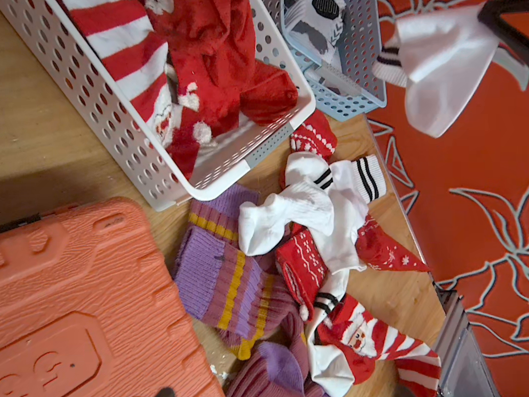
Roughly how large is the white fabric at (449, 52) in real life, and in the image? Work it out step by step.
Physical size ≈ 8.3 cm
Opposite edges: (444, 10), (457, 116)
Size in the image = √((457 − 444)² + (116 − 10)²) = 107 px
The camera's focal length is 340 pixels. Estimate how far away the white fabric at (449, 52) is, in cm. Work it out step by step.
Depth = focal length × physical size / size in the image = 340 × 8.3 / 107 = 26.4 cm
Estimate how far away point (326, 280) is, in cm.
39.7
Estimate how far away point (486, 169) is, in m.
0.614
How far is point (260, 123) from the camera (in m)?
0.409
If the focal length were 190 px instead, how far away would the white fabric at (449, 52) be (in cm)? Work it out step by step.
Depth = focal length × physical size / size in the image = 190 × 8.3 / 107 = 14.7 cm
